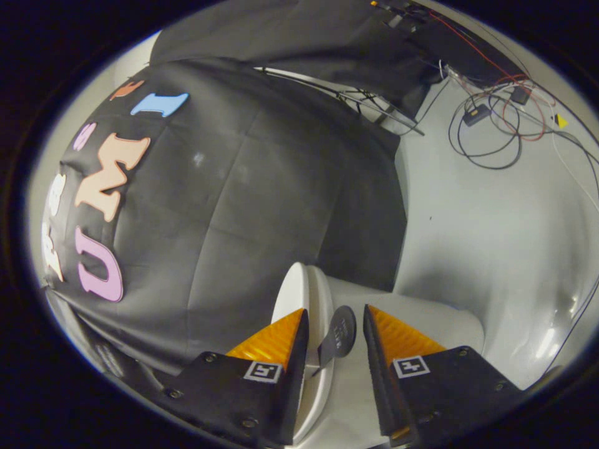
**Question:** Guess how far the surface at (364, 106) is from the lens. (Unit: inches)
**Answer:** 36.2 inches

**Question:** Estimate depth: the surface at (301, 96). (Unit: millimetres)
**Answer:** 710 millimetres

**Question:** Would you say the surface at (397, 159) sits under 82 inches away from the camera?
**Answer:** Yes

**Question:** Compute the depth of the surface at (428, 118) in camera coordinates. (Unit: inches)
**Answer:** 26.0 inches

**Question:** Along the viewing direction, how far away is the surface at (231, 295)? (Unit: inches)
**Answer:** 24.1 inches

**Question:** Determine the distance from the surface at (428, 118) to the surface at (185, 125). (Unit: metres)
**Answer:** 1.009 metres

